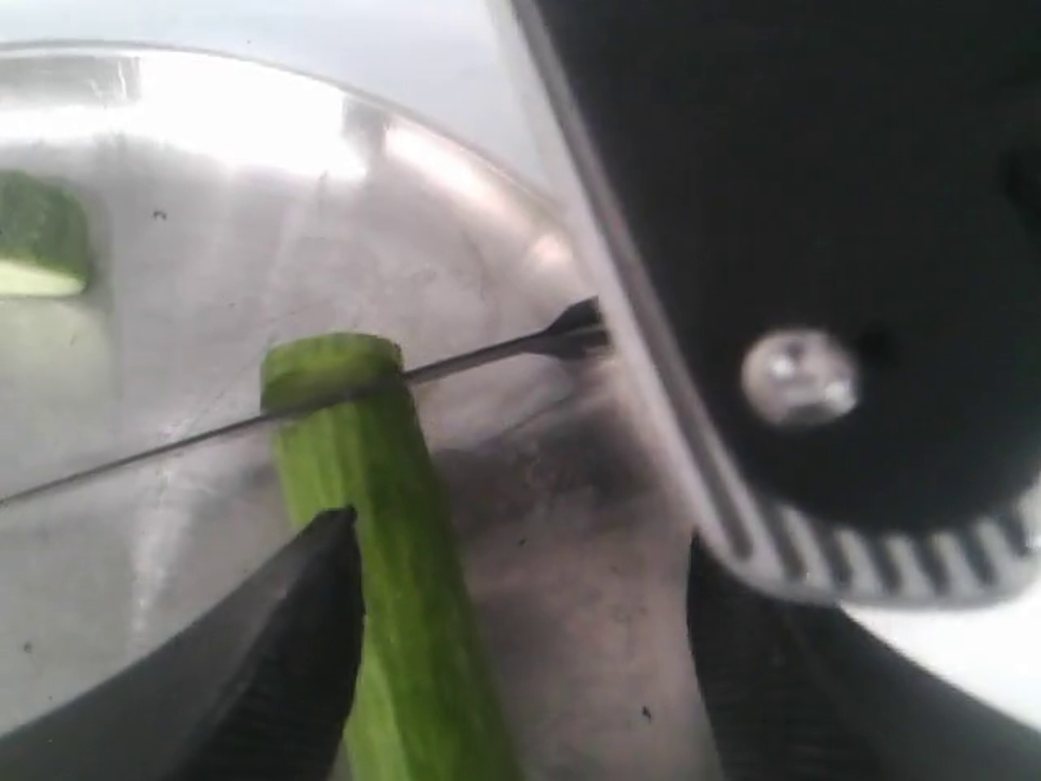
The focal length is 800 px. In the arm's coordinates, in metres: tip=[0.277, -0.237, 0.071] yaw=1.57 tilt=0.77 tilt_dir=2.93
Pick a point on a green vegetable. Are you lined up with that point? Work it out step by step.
Green vegetable: pixel (381, 537)
Where the gripper would land if lowered vertically: (478, 599)
Gap right in the picture ~ -0.022 m
Gap up in the picture ~ 0.006 m
Picture right, in the arm's axes = (cos(yaw), sin(yaw)) = (cos(1.57), sin(1.57)) = (0.001, 1.000)
Picture up, in the arm's axes = (-sin(yaw), cos(yaw)) = (-1.000, 0.001)
Move = gap right * picture right + gap up * picture up = -0.022 * (0.001, 1.000) + 0.006 * (-1.000, 0.001) = (-0.006, -0.022) m
Goal = tip + move = (0.277, -0.237) + (-0.006, -0.022) = (0.271, -0.259) m
Distance to move = sqrt((-0.006)**2 + (-0.022)**2) = 0.023 m
Lined up (within 0.02 m)? 0.023 >= 0.02, so no
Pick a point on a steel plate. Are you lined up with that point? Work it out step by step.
Steel plate: pixel (196, 181)
Where the gripper would land if lowered vertically: (478, 599)
Gap right in the picture ~ -0.067 m
Gap up in the picture ~ 0.092 m
Picture right, in the arm's axes = (cos(yaw), sin(yaw)) = (cos(1.57), sin(1.57)) = (0.001, 1.000)
Picture up, in the arm's axes = (-sin(yaw), cos(yaw)) = (-1.000, 0.001)
Move = gap right * picture right + gap up * picture up = -0.067 * (0.001, 1.000) + 0.092 * (-1.000, 0.001) = (-0.092, -0.067) m
Goal = tip + move = (0.277, -0.237) + (-0.092, -0.067) = (0.185, -0.304) m
Distance to move = sqrt((-0.092)**2 + (-0.067)**2) = 0.114 m
Lined up (within 0.02 m)? 0.114 >= 0.02, so no
